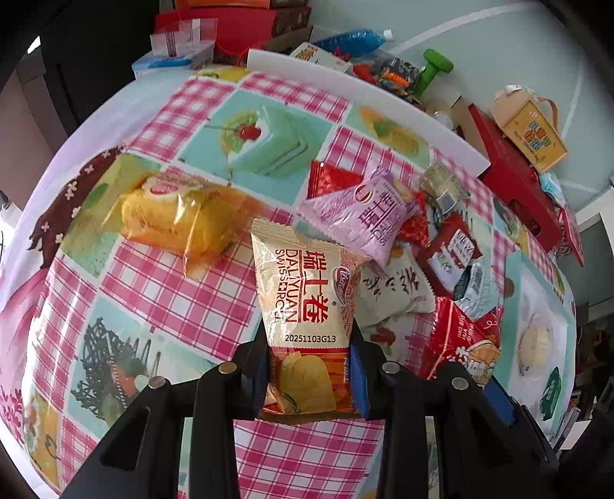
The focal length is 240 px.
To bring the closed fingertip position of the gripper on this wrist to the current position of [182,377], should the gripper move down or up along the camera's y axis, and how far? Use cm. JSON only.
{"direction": "down", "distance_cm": 4.1}

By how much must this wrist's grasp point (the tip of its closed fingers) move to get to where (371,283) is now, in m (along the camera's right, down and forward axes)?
(0.047, -0.021, 0.034)

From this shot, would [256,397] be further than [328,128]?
No

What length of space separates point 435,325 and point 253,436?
138 millimetres

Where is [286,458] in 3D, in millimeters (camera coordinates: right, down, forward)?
(-14, 137, 124)

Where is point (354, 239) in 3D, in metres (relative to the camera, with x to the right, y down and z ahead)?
(0.029, -0.015, 0.142)

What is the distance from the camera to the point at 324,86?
25.6 cm

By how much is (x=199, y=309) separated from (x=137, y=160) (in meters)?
0.155

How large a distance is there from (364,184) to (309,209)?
0.043m

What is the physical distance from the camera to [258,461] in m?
0.119

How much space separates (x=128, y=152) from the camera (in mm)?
163

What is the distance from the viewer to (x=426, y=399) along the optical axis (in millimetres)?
63

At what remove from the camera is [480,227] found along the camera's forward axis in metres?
0.243

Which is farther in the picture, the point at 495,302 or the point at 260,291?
the point at 495,302

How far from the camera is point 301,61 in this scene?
9.20 inches

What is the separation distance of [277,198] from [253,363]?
5.45 inches

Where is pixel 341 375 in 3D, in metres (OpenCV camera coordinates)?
(0.015, 0.047, 0.092)

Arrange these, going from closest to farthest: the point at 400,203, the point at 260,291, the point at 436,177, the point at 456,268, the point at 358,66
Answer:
the point at 260,291
the point at 400,203
the point at 456,268
the point at 436,177
the point at 358,66

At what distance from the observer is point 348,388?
9.2 cm

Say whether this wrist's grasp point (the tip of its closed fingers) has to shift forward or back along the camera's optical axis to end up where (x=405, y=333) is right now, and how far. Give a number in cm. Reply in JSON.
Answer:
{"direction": "forward", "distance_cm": 4.5}

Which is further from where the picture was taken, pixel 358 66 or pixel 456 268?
pixel 358 66

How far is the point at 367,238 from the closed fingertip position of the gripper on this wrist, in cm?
6.5

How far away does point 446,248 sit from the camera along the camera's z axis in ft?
0.607

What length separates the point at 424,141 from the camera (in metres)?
0.255

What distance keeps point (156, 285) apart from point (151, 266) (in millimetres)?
15

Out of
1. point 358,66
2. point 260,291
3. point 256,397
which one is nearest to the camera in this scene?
point 256,397

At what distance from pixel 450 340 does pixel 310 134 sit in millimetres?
213
